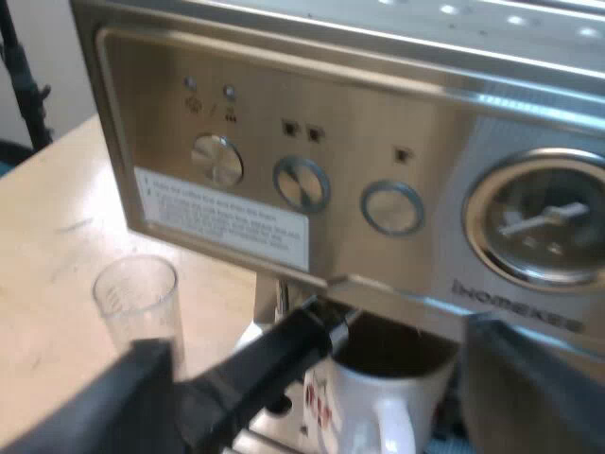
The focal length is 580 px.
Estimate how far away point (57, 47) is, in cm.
149.3
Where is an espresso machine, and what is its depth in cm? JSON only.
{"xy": [391, 156], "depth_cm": 16.3}
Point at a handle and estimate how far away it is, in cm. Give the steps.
Pixel: (388, 416)
Opposite edges: (379, 430), (411, 425)
Size in pixels = √((411 - 379)² + (430 - 425)²) = 32 px
Real size ≈ 1.6 cm
Depth = focal length · real size / size in pixels = 580 · 1.6 / 32 = 29.0 cm
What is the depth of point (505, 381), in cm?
9.9
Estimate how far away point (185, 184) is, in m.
0.204
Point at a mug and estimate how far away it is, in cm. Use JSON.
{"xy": [372, 396], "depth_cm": 27.7}
